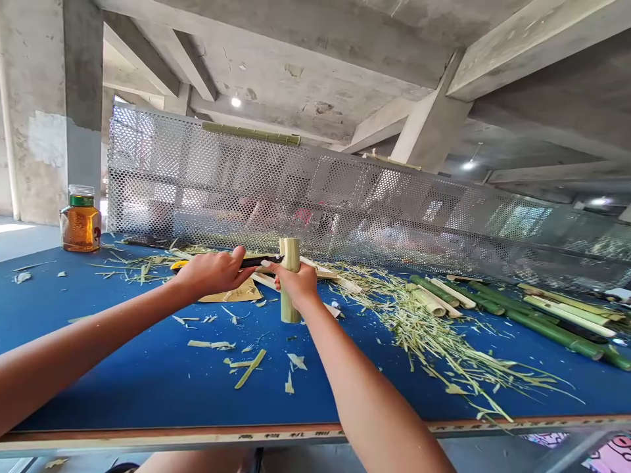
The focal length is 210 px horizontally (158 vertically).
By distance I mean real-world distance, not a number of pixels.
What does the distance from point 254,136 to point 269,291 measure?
0.587m

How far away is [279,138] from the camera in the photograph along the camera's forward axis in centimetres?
62.6

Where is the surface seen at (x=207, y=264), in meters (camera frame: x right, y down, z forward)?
(-0.158, 0.055, 0.290)

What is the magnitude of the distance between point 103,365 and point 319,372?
0.263 meters

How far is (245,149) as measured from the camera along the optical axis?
62.9cm

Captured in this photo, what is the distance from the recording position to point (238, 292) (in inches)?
17.24

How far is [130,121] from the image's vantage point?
530mm

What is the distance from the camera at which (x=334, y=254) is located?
3.121 ft

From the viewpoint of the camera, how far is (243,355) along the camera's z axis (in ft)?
0.919

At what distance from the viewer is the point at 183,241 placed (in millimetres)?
675

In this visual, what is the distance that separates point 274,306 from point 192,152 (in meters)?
0.628

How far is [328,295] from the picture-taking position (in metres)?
0.535

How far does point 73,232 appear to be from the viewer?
0.438 meters

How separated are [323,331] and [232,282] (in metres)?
0.158

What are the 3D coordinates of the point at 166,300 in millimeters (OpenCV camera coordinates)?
(-182, 105, 237)

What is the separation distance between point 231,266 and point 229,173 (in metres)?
0.504

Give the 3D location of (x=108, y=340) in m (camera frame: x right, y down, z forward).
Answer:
(-0.212, 0.142, 0.193)
